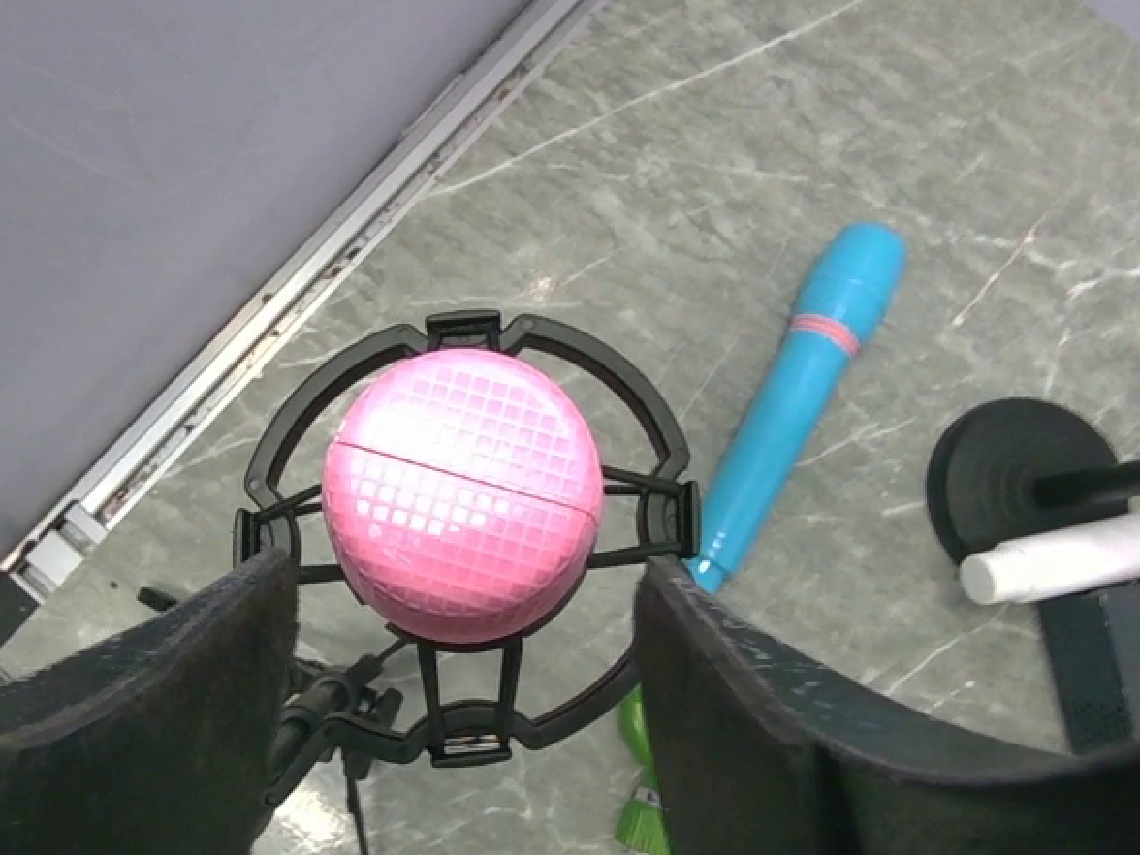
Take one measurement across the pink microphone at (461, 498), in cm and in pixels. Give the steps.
Actual size ≈ 3.7 cm
Edge pixels: (322, 498), (601, 498)
Size in pixels = 601 − 322 = 279 px
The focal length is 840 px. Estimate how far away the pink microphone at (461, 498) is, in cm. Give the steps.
Depth = focal length × actual size / size in pixels = 840 × 3.7 / 279 = 11.1 cm
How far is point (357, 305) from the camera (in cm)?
46.0
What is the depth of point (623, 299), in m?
0.469
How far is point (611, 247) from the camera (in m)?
0.473
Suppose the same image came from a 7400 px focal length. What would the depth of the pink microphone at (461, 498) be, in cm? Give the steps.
Depth = focal length × actual size / size in pixels = 7400 × 3.7 / 279 = 98.1 cm
